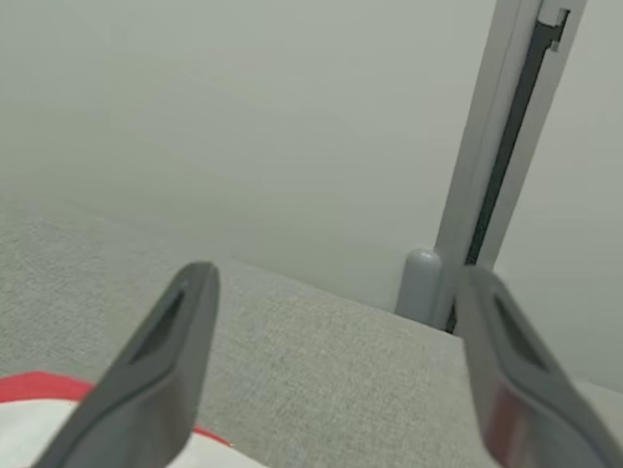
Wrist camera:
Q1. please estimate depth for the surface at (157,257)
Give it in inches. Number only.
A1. 15.4

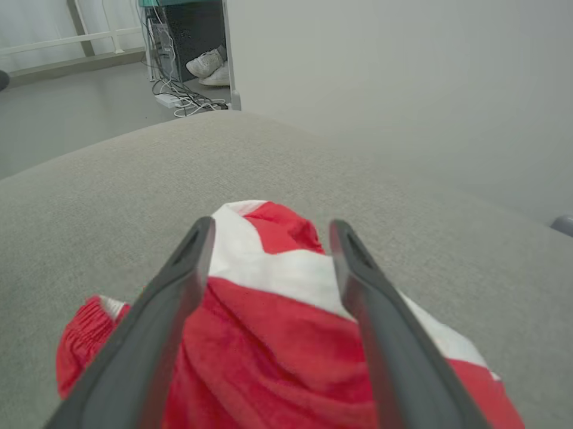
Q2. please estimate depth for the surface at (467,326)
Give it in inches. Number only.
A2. 7.4

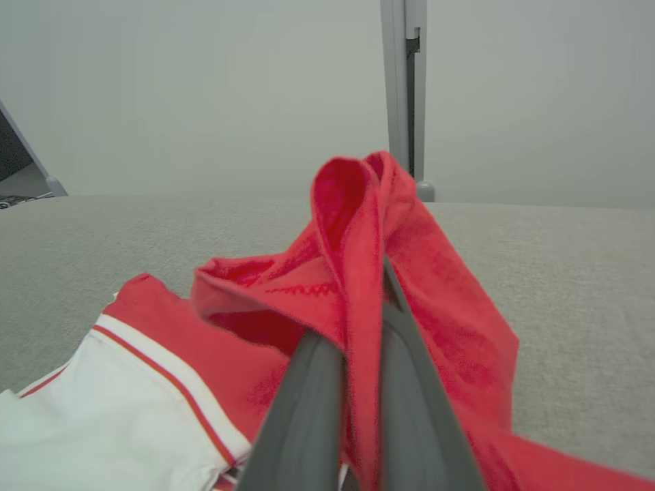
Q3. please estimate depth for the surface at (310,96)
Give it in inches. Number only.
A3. 23.3

